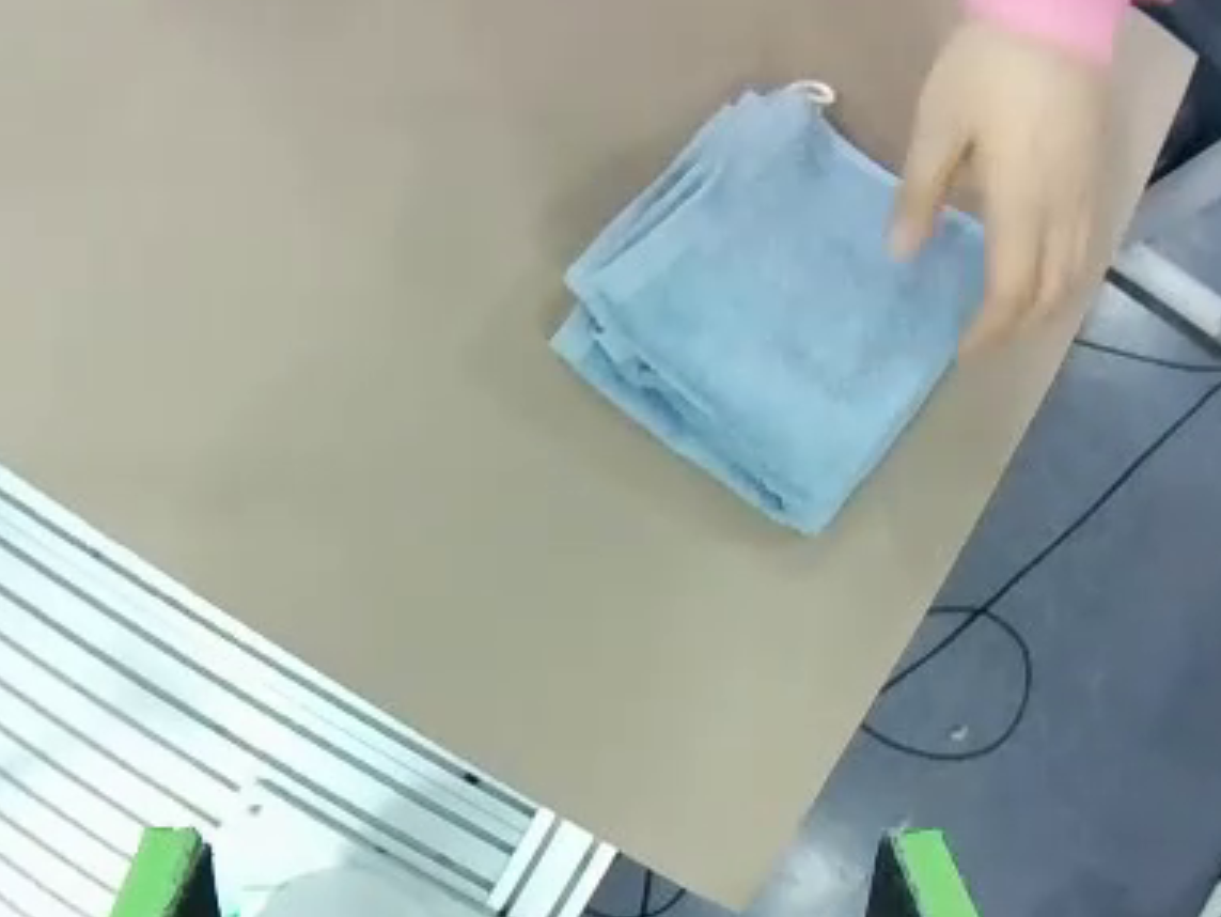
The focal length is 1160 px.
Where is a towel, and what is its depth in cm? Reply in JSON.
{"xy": [751, 319], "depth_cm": 56.5}
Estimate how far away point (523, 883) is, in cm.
76.0
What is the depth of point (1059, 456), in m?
1.508
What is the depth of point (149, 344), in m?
0.632
